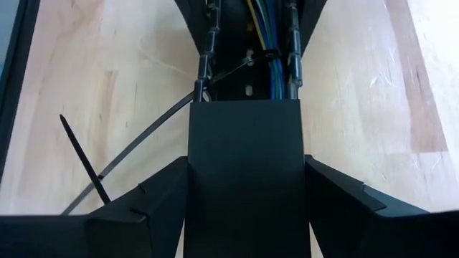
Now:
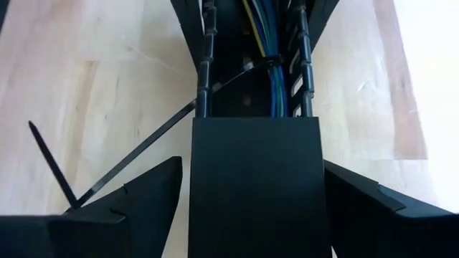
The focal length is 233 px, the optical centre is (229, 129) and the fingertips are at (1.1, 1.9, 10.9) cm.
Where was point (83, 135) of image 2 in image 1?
[107, 141]
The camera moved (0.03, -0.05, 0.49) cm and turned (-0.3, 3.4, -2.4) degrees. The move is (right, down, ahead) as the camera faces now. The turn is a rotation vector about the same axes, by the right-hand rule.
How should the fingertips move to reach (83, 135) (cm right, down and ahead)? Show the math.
In image 1: (107, 141)
Lens distortion: small
With the camera's turn undone = (107, 141) rotated by (0.3, -3.4, 2.4) degrees = (88, 135)
Disparity in x = 88 - 83 = 5 px, too small to triangulate
Depth ≈ 14.0 cm
Right of the camera = (x - centre x) × depth / focal length = (83 - 229) × 14.0 / 233 = -8.8 cm
Down from the camera = (y - centre y) × depth / focal length = (135 - 129) × 14.0 / 233 = 0.4 cm
From the fingertips = (right, down, depth) - fingertips = (-8.8, 0.4, 14.0) - (1.1, 1.9, 10.9) = (-9.9, -1.5, 3.1) cm
Between the fingers? no
